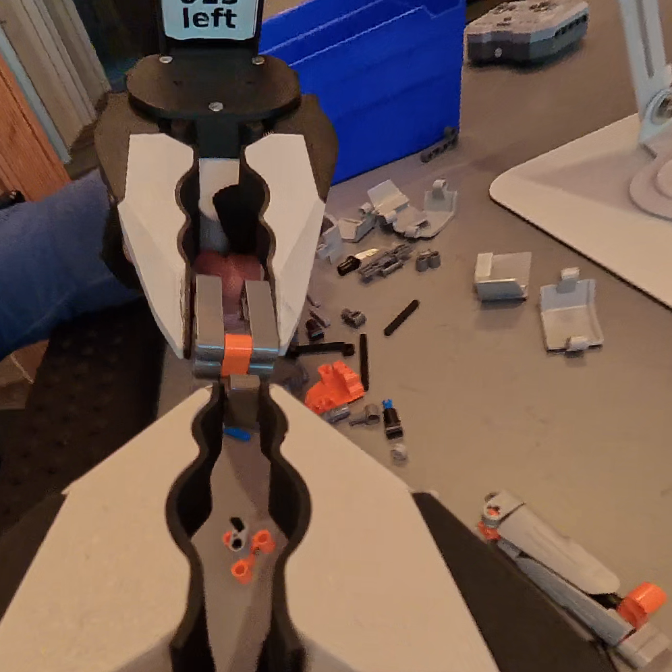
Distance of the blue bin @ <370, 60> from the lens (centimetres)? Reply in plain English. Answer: Roughly 46.8 centimetres.
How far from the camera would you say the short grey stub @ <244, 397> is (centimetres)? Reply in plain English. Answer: 14.5 centimetres, roughly.
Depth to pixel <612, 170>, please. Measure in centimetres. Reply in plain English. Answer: Estimated at 41.6 centimetres.
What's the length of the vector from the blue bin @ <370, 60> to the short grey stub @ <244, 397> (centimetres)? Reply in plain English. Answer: Looks like 39.0 centimetres.
